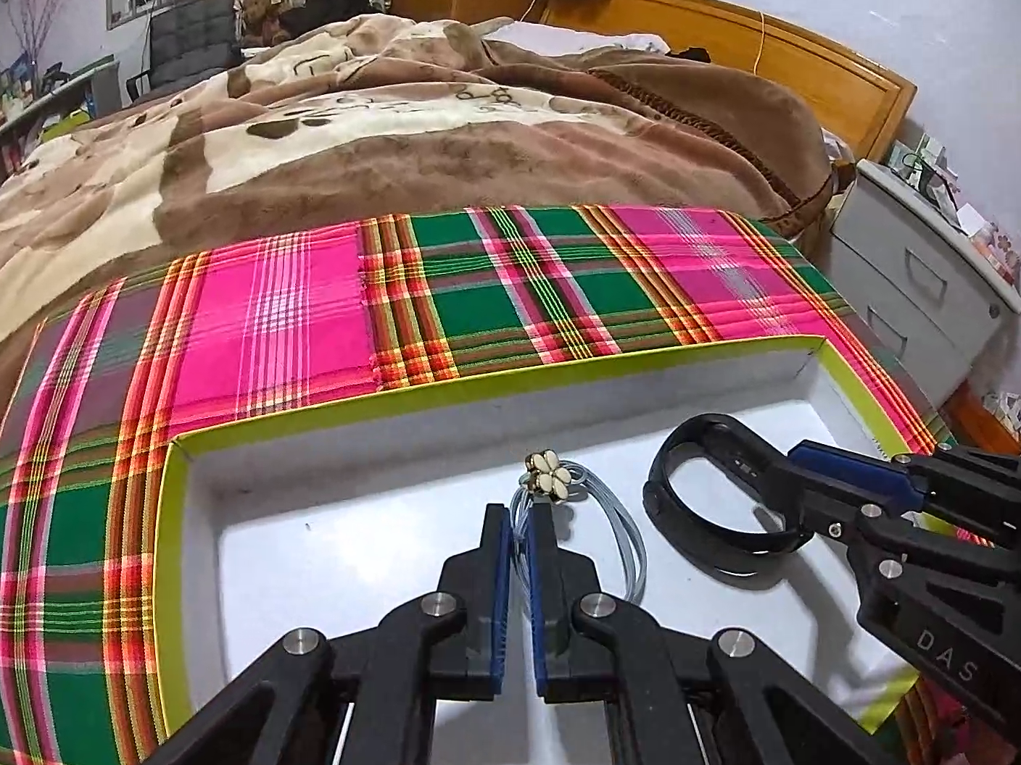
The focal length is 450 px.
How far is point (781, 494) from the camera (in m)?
0.139
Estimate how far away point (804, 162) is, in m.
0.576
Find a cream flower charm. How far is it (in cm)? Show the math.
Pixel: (550, 477)
Edge pixels: (546, 450), (551, 499)
Size in pixels = sqrt((551 - 546)^2 + (499 - 450)^2) = 49 px
True size: about 1.6 cm
Depth = focal length * true size / size in pixels = 450 * 1.6 / 49 = 14.7 cm
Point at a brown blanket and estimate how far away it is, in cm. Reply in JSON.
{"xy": [373, 114], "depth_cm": 51.6}
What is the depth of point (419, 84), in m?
0.666
